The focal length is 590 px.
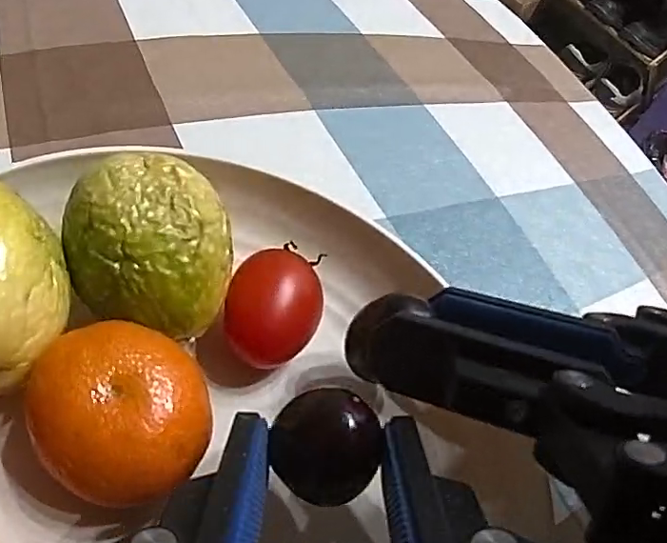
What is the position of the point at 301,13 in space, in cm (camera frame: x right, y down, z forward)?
(-1.8, -14.5, 30.8)

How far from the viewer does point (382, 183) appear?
0.783 ft

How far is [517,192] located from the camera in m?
0.267

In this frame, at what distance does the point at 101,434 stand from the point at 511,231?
19.5cm

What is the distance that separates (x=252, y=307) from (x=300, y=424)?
4.2cm

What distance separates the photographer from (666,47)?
3.948ft

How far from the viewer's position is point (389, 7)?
1.149 feet

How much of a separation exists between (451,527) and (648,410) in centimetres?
4.2

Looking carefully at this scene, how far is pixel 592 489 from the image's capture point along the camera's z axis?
3.32 inches

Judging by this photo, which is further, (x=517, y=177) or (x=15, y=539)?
(x=517, y=177)

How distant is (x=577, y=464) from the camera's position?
0.091 m

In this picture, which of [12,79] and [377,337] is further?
[12,79]

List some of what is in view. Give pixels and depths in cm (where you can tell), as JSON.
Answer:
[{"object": "cream plate", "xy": [419, 282]}, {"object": "dark plum", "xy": [326, 469], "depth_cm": 11.5}]

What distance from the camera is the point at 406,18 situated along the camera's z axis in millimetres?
348

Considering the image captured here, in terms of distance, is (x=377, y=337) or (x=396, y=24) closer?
(x=377, y=337)

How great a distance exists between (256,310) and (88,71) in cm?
14.8

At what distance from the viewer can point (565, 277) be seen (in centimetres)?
24.2

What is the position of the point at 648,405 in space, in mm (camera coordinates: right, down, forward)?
(58, 24, 94)
